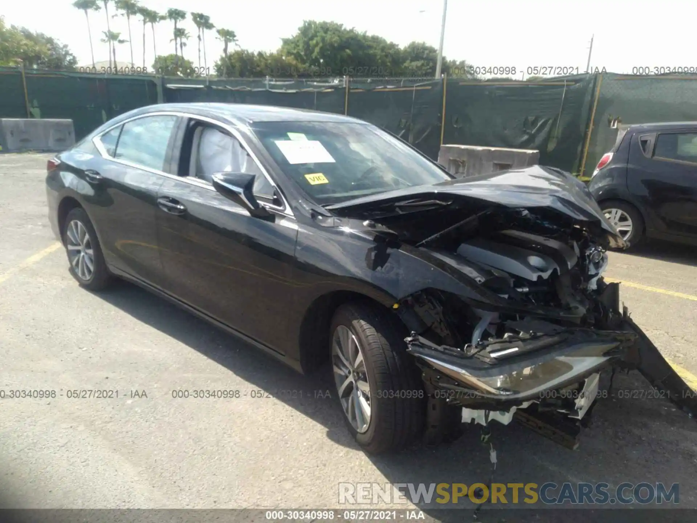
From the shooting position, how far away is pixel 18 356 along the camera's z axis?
366cm

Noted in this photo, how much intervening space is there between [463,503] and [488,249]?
1226 mm

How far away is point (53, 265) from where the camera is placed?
5.51 metres

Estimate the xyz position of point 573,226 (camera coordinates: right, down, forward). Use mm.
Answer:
(1267, -199, 3055)

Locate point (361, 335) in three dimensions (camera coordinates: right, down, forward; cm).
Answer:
(6, 35, 256)

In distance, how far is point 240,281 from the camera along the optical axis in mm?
3189

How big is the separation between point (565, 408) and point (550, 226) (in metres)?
1.13

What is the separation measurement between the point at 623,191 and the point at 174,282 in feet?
17.8

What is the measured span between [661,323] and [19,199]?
894cm

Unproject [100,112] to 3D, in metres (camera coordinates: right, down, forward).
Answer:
(-7.95, -4.76, 17.36)

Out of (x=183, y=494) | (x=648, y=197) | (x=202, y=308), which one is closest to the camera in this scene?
(x=183, y=494)

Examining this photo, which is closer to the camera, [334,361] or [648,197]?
[334,361]

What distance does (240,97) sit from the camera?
16.0m

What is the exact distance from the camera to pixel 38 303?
14.8 ft

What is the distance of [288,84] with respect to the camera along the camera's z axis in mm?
15164

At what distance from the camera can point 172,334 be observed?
4.06 metres

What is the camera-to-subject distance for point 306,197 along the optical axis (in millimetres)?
3004

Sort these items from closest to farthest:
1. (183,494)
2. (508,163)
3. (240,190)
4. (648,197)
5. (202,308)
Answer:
(183,494) → (240,190) → (202,308) → (648,197) → (508,163)

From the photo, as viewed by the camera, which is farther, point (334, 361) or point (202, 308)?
point (202, 308)

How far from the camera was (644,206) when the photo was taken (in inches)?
253

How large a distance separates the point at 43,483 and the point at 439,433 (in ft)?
6.09

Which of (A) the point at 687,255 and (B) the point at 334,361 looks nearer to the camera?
(B) the point at 334,361

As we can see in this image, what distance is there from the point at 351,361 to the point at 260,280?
2.39ft
